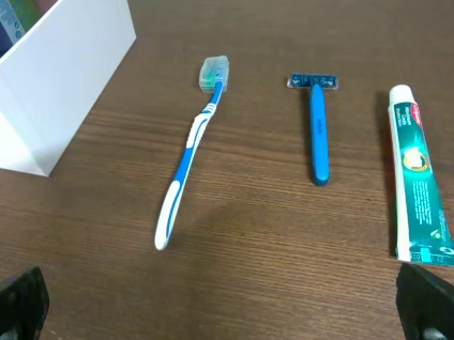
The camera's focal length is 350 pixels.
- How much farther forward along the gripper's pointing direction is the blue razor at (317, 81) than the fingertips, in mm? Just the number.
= 235
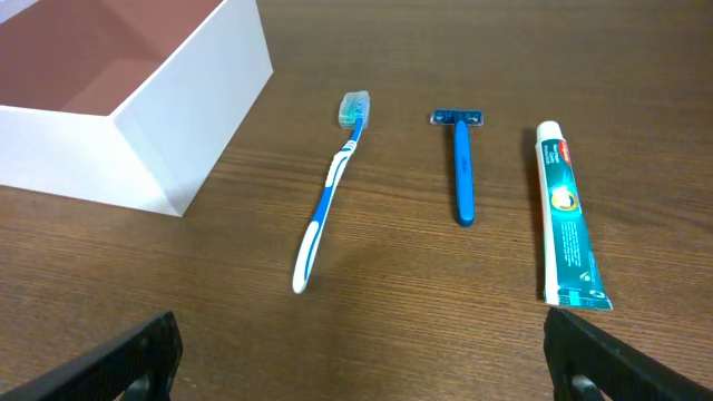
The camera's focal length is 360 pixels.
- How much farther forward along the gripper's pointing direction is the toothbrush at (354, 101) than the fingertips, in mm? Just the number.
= 259
